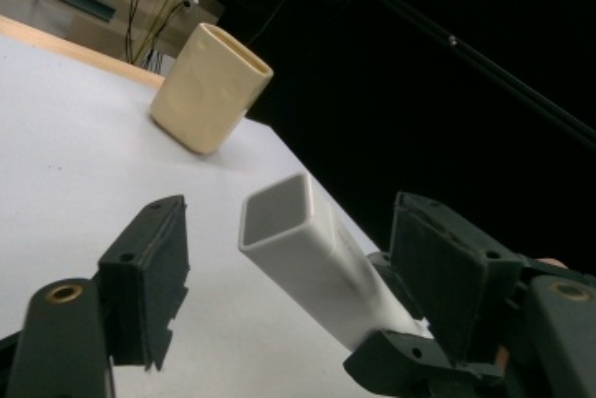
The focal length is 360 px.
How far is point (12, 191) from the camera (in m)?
0.205
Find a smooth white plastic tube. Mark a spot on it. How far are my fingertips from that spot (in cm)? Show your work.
Where the fingertips would meet: pixel (284, 223), depth ≈ 11.4 cm
Smooth white plastic tube: pixel (295, 239), depth ≈ 8.2 cm
Forward = object depth − fingertip depth = 8.2 − 11.4 = -3.2 cm
Right of the fingertips ≈ 0.0 cm
Down from the fingertips ≈ 0.2 cm
Straight-line distance = √(forward² + right² + down²) = √((-3.2)² + 0.0² + 0.2²) = 3.2 cm
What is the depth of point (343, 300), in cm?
9.8
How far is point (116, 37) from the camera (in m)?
1.465
